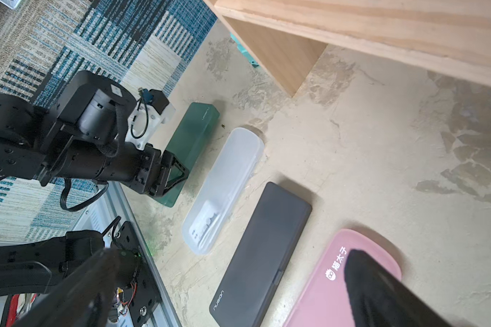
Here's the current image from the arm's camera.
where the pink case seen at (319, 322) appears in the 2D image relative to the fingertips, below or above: below
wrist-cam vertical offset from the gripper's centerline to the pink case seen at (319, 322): 8.6in down
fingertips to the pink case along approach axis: 3.6in
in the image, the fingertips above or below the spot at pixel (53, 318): above
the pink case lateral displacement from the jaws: 3.9in to the right
